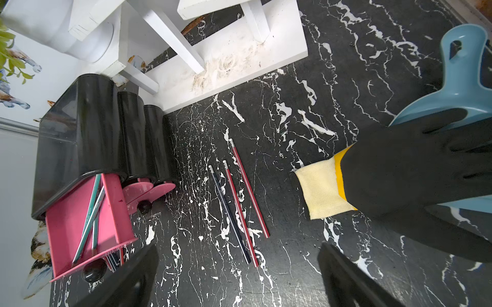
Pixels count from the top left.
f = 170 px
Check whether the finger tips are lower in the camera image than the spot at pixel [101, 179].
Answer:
Yes.
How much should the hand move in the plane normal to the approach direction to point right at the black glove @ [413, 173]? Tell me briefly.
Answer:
The gripper should go 209mm right and 22mm down.
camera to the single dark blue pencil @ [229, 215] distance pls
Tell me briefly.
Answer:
About 329mm from the camera.
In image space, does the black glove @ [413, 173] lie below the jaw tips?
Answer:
No.
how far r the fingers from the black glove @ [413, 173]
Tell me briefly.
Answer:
My estimate: 240mm.
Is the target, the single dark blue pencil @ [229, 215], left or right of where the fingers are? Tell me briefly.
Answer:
Confirmed: left.
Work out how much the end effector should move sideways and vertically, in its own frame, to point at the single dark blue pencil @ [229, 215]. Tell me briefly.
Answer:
It's 19mm left and 153mm down in the gripper's frame.
